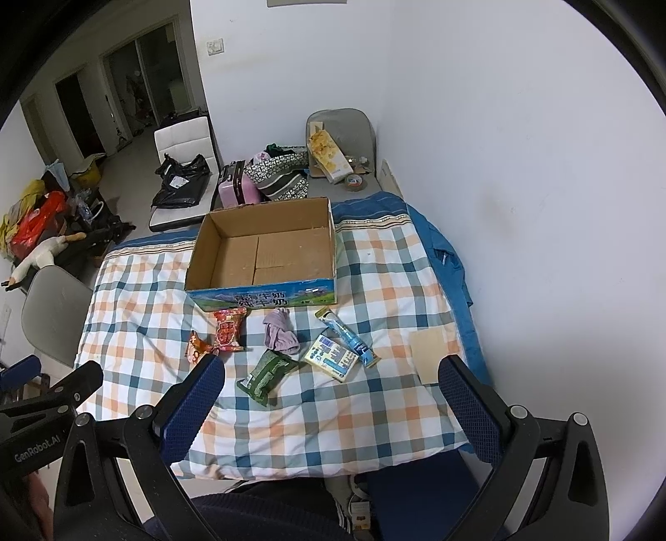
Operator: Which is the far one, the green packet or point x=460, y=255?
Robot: Point x=460, y=255
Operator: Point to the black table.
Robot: Black table not found
